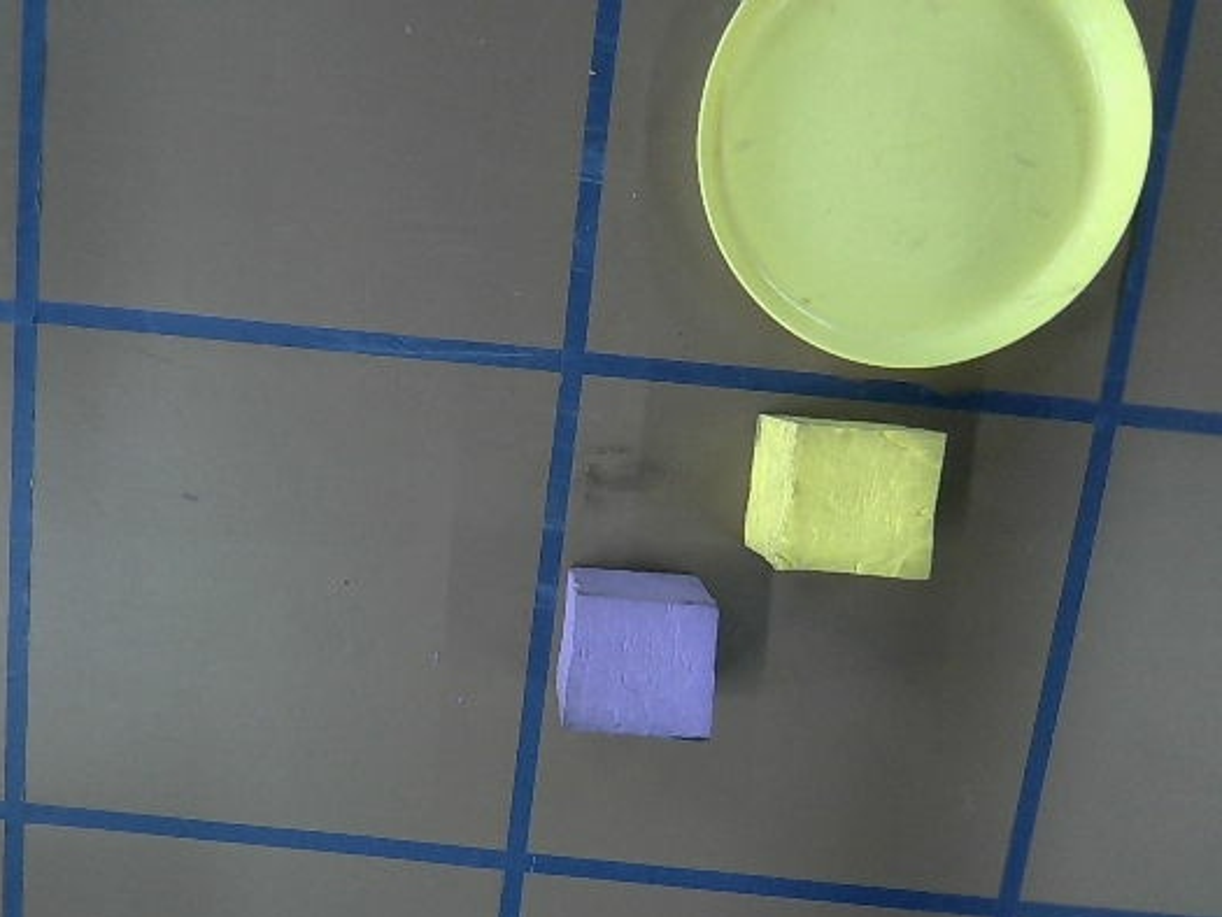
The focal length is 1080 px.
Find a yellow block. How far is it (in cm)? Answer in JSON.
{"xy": [846, 496], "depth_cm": 42.4}
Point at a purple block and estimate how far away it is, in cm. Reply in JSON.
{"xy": [638, 655], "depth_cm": 43.7}
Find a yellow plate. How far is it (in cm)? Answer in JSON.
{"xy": [927, 175], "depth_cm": 45.4}
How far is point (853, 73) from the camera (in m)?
0.45
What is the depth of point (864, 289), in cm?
46.2
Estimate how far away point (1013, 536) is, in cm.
48.4
